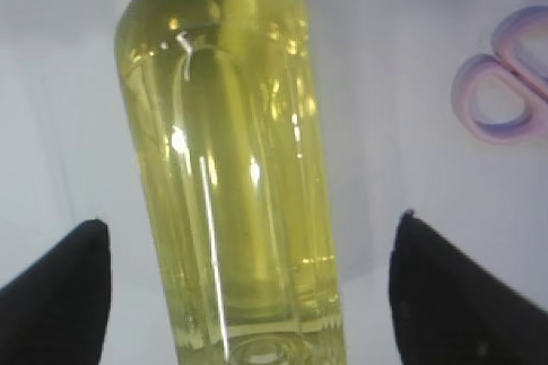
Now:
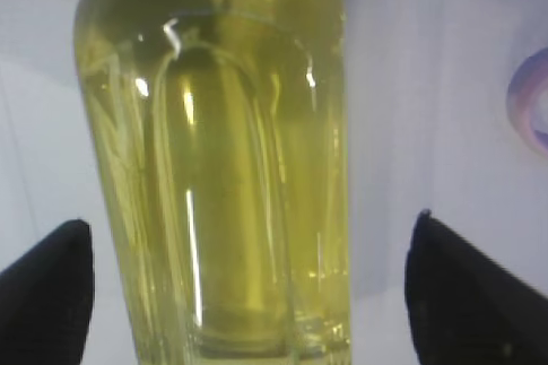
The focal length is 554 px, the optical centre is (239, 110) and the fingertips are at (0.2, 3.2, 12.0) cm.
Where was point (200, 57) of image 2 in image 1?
[206, 56]
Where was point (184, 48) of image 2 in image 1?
[194, 50]
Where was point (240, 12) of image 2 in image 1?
[233, 23]
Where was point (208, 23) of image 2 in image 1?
[210, 31]
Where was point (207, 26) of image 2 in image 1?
[210, 33]
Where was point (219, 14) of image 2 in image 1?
[218, 24]
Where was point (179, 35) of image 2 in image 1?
[189, 42]
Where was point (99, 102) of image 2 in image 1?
[136, 94]
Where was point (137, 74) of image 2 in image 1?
[161, 72]
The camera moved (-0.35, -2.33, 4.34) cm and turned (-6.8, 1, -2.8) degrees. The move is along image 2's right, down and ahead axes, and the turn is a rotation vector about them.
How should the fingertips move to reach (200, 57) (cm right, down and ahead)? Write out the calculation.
Match in image 1: (206, 56)
Lens distortion: small
Corrected for the turn = (206, 56) rotated by (6.8, -1, 2.8) degrees = (200, -13)
Parallax in y = -13 − 57 = -70 px
Pixels from centre = -13 − 110 = -123 px
Depth = (focal length × move down − pixels from centre × move ahead) / parallax = (554 × (-2.33) − (-123) × 4.34) / (-70) = (-1290.82 − (-533.82)) / (-70) = -757 / (-70) = 10.8 cm
Right of the camera = (x − centre x) × depth / focal length = (200 − 239) × 10.8 / 554 = -0.8 cm
Down from the camera = (y − centre y) × depth / focal length = (57 − 110) × 10.8 / 554 = -1.0 cm
Offset = (right, down, depth) − fingertips = (-0.8, -1.0, 10.8) − (0.2, 3.2, 12.0) = (-1.0, -4.2, -1.2) cm
Between the fingers? no
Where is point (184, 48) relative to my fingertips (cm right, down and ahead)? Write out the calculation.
Match in image 1: (194, 50)
Lens distortion: small
Corrected for the turn = (194, 50) rotated by (6.8, -1, 2.8) degrees = (188, -20)
Parallax in y = -20 − 48 = -68 px
Pixels from centre = -20 − 110 = -130 px
Depth = (focal length × move down − pixels from centre × move ahead) / parallax = (554 × (-2.33) − (-130) × 4.34) / (-68) = (-1290.82 − (-564.2)) / (-68) = -726.62 / (-68) = 10.7 cm
Right of the camera = (x − centre x) × depth / focal length = (184 − 239) × 10.7 / 554 = -1.1 cm
Down from the camera = (y − centre y) × depth / focal length = (48 − 110) × 10.7 / 554 = -1.2 cm
Offset = (right, down, depth) − fingertips = (-1.1, -1.2, 10.7) − (0.2, 3.2, 12.0) = (-1.3, -4.4, -1.3) cm
Between the fingers? no
